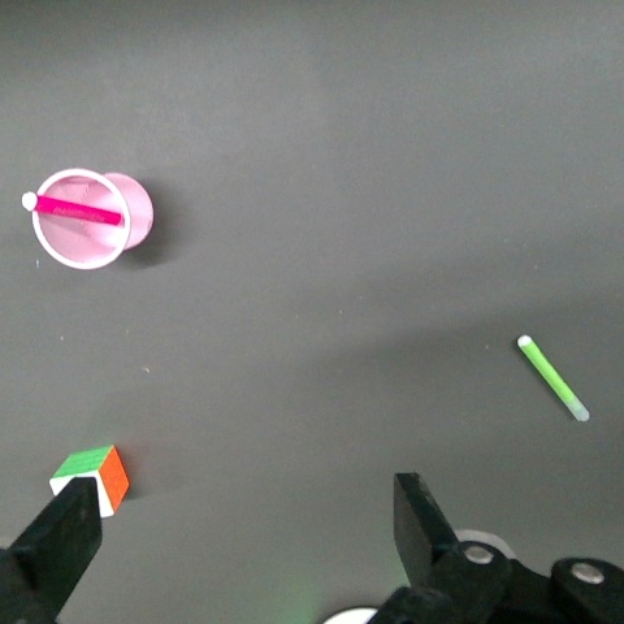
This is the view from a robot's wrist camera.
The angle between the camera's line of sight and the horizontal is 74°.
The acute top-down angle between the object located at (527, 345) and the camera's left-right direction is 49°.
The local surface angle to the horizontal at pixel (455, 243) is 0°.
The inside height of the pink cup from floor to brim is 0.094 m.
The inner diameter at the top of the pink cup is 0.082 m.
